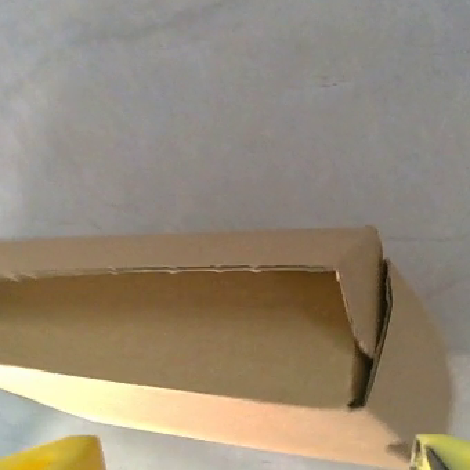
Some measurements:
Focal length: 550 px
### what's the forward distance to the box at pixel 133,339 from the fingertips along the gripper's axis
6.6 cm or so.

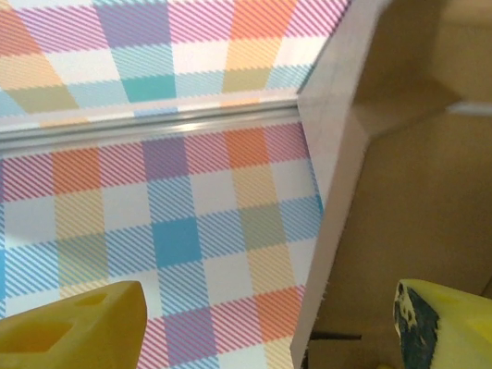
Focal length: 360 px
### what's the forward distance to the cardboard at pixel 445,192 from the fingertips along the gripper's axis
11.8 cm or so.

